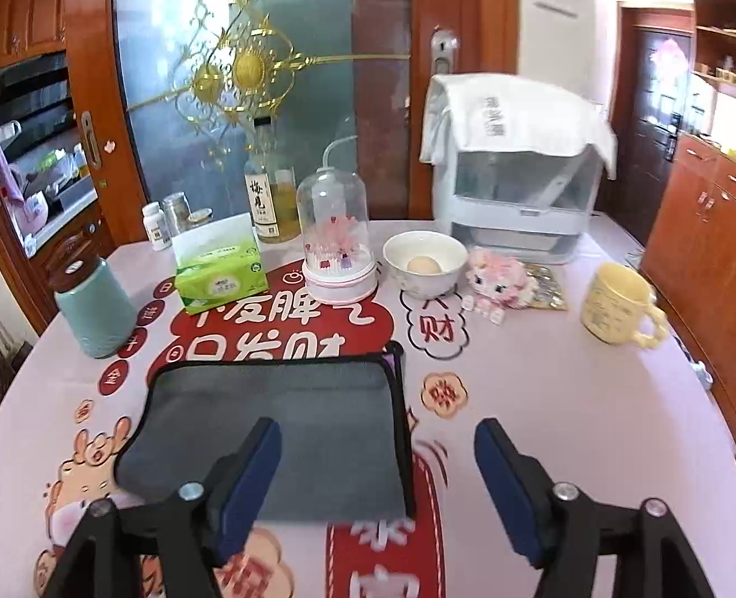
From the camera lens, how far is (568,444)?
0.28m

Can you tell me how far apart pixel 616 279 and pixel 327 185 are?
1.335 feet

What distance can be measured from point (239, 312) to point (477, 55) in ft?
1.93

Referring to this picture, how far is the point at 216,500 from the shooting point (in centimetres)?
6.7

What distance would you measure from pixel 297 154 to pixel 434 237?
0.33 meters

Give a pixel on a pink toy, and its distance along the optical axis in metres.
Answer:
(498,284), 0.406 metres

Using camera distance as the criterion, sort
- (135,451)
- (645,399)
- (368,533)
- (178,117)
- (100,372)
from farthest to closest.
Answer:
(178,117), (100,372), (645,399), (135,451), (368,533)

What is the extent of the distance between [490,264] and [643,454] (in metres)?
0.30

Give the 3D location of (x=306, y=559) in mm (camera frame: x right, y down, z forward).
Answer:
(-53, 211, 215)

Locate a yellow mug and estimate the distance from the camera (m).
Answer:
(621, 307), 0.344 m

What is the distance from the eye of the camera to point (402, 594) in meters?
0.19

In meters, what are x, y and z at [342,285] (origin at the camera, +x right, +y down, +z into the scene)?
(-0.034, -0.017, 0.446)

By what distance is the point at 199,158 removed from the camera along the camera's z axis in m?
0.63

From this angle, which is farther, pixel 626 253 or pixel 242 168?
pixel 626 253

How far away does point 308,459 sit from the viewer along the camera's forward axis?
276 mm

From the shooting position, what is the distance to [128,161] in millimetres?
589

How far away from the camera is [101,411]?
1.066 feet

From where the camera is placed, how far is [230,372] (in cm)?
36.5

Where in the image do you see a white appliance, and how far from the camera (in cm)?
[521,173], 44.7 cm

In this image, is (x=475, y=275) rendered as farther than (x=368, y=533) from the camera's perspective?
Yes
